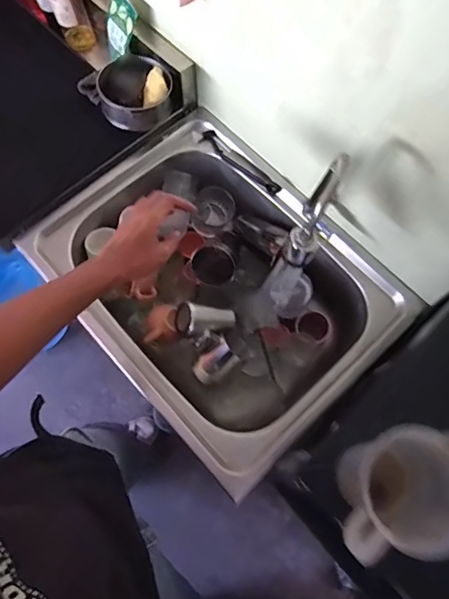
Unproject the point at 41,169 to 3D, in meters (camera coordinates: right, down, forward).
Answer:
(-0.551, -0.390, 1.296)

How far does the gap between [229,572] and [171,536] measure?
0.223 metres

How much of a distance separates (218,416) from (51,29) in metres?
0.924

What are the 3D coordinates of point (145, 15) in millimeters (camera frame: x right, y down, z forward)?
(-156, -559, 846)

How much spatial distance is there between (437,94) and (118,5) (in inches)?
25.89

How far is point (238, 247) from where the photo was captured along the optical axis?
0.958 meters

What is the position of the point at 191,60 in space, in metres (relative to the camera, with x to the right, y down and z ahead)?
(-0.063, -0.460, 0.829)

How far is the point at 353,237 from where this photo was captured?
0.763 meters

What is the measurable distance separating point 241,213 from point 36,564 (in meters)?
0.740

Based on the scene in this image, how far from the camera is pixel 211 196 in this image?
2.923 ft

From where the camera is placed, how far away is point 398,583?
114.6cm

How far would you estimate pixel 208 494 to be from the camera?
1.325 metres

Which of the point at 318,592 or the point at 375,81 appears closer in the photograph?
the point at 375,81

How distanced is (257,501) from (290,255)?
101.5 cm

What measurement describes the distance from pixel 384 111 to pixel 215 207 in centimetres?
45.2

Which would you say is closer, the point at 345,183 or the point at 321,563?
the point at 345,183

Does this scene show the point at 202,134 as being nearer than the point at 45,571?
No

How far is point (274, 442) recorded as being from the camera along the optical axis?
2.329ft

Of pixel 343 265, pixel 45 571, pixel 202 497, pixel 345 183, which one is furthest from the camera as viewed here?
pixel 202 497

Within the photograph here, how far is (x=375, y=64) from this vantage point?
53.9 cm

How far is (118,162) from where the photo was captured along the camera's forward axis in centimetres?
87.7

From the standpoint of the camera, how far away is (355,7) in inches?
19.63

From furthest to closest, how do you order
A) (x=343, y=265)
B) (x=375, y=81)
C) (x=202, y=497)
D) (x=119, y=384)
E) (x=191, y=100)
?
(x=119, y=384) → (x=202, y=497) → (x=191, y=100) → (x=343, y=265) → (x=375, y=81)
